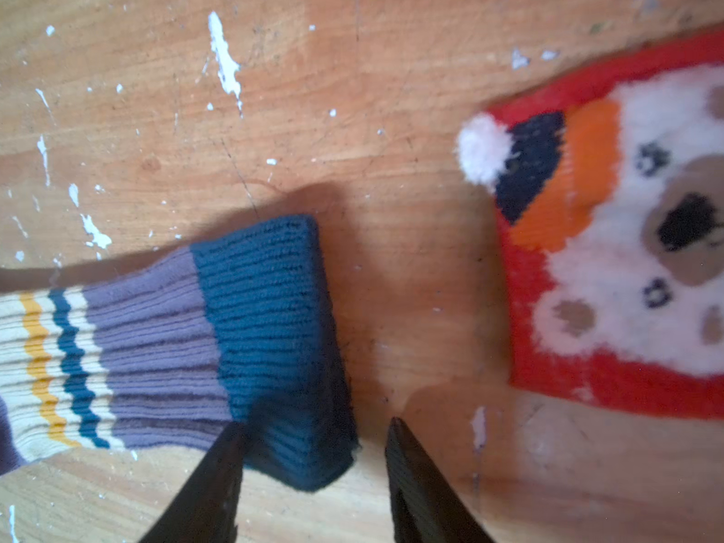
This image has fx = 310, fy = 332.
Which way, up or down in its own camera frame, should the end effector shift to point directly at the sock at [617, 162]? Up.
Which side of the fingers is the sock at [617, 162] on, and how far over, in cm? Right 6.3 centimetres.
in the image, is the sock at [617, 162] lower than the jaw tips No.
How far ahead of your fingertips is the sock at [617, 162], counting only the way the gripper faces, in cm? 0.5 centimetres.
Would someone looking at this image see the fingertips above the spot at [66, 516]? Yes.
